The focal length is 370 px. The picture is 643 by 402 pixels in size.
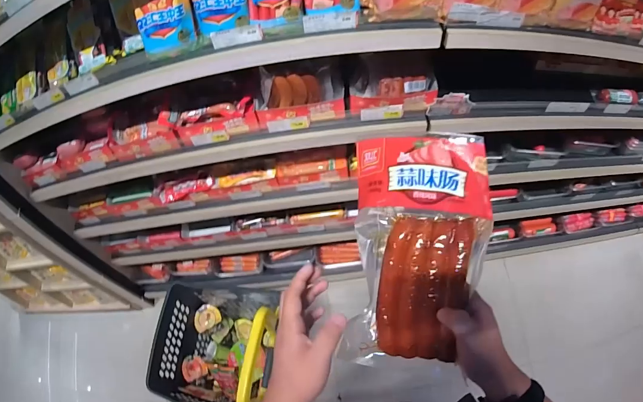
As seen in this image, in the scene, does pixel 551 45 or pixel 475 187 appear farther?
pixel 551 45

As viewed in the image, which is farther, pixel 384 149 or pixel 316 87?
pixel 316 87

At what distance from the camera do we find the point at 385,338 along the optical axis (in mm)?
399

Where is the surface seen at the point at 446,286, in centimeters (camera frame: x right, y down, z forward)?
(13.5, 9.4, 38.0)

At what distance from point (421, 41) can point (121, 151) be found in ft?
2.25

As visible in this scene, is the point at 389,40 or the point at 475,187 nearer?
the point at 475,187

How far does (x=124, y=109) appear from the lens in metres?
0.79

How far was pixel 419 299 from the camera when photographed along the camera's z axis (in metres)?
0.39

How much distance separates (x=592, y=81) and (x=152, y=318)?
1.79 m

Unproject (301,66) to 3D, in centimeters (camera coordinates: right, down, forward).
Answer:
(-4.8, -25.7, 67.9)

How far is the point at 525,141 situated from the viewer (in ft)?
2.99

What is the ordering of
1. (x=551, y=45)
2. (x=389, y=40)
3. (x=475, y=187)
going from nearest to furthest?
(x=475, y=187) → (x=389, y=40) → (x=551, y=45)

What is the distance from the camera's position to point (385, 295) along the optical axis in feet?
1.33

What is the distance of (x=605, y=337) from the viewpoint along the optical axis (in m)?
1.18

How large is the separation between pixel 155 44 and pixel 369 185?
497 millimetres

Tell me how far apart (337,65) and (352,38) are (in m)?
0.13

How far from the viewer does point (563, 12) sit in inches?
20.31

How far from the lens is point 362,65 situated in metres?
0.77

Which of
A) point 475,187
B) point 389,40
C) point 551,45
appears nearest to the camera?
point 475,187

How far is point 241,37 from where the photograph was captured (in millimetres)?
595

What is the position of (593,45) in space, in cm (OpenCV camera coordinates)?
(63.8, -40.4, 66.6)

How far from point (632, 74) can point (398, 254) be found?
3.155ft

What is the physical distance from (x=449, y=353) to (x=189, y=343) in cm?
98.8
